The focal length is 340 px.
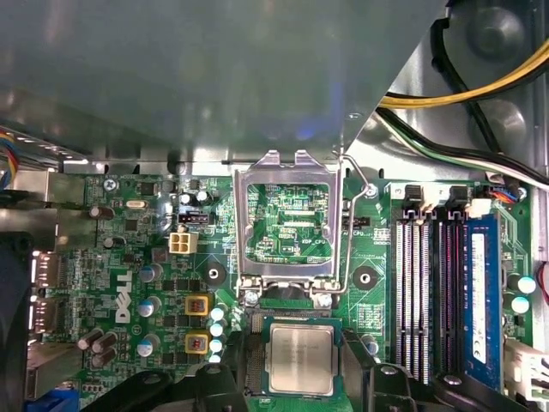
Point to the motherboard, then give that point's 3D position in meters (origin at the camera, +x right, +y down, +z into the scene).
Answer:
(129, 258), at (-0.074, 0.025, 0.172)

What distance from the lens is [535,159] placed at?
0.568 ft

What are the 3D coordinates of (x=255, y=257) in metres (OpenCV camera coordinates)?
(-0.010, 0.024, 0.169)

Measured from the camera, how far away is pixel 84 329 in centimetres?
17.1

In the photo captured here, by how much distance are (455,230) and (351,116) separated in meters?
0.089

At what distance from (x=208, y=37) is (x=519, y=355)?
6.60 inches

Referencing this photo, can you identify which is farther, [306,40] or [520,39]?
[520,39]

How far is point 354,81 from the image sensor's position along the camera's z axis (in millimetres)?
81

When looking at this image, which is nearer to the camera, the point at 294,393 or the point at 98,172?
the point at 294,393

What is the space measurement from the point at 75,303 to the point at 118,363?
3.8cm

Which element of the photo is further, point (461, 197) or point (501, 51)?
point (501, 51)

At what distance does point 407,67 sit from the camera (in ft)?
0.598

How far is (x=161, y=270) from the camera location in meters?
0.171

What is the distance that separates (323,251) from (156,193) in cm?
9.0

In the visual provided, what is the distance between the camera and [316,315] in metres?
0.163

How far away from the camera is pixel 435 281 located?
0.528ft

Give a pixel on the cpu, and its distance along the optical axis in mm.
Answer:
(298, 360), 158 mm

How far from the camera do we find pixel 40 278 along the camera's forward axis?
166 mm

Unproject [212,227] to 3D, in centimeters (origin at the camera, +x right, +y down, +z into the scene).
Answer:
(-3.2, 0.9, 17.2)
